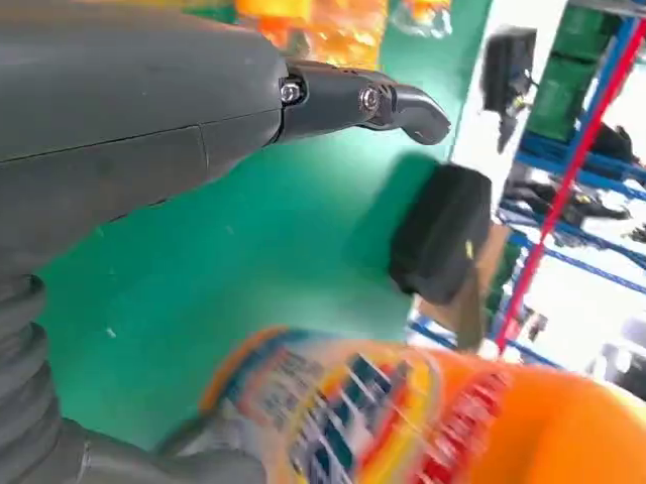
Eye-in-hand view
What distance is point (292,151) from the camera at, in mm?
452
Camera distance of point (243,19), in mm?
326
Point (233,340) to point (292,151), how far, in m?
0.212
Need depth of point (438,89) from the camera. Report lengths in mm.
670
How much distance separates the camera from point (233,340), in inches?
18.7
